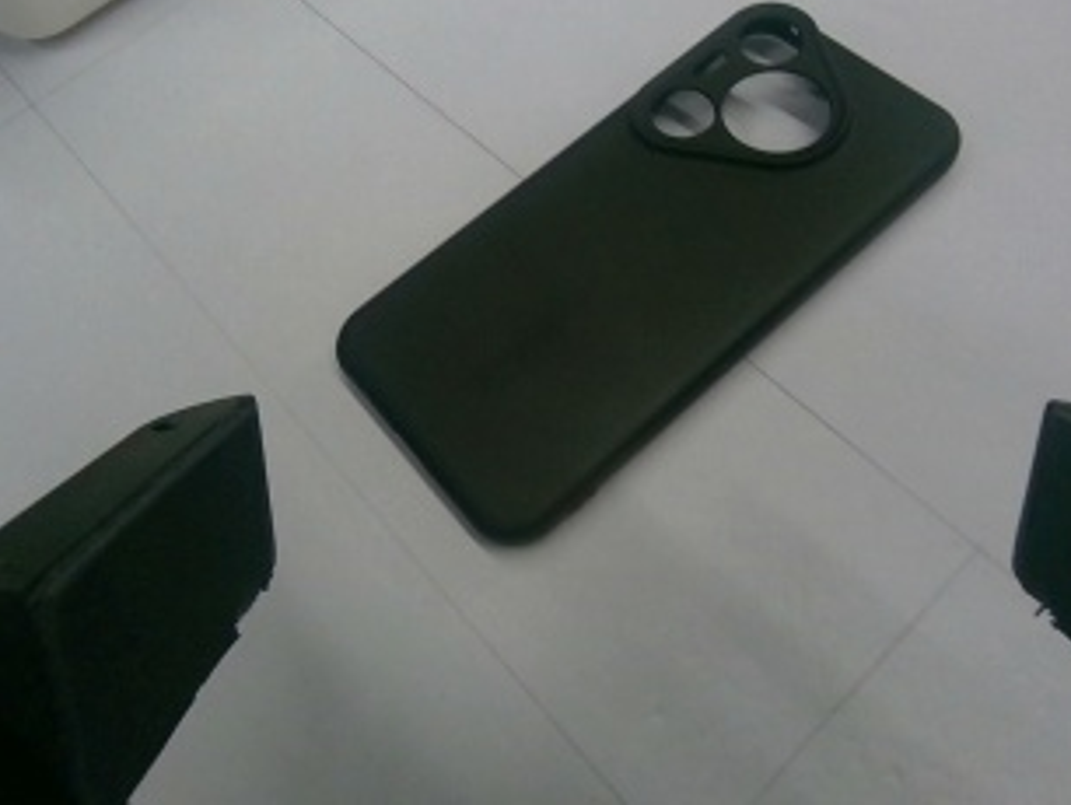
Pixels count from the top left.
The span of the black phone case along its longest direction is 0.16m.
